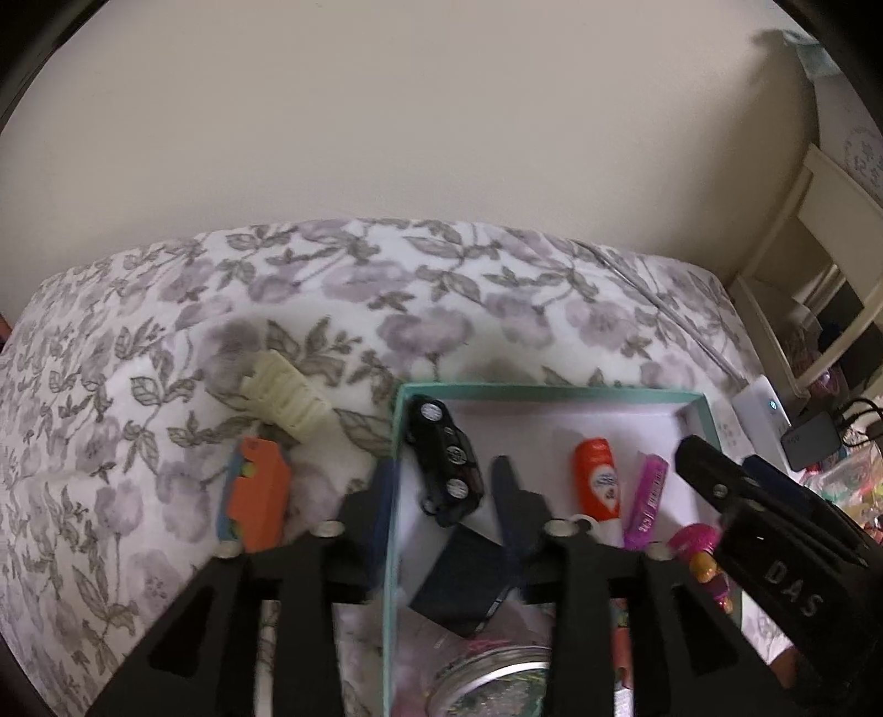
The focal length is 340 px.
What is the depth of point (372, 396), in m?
0.223
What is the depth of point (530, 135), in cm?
26.8
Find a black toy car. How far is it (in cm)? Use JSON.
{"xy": [446, 461], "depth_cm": 17.0}
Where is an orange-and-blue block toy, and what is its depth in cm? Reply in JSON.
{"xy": [254, 499], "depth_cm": 16.3}
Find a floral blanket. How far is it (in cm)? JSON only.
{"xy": [165, 309], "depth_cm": 25.8}
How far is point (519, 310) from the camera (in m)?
0.272
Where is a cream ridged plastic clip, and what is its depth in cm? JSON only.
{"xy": [285, 403], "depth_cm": 17.8}
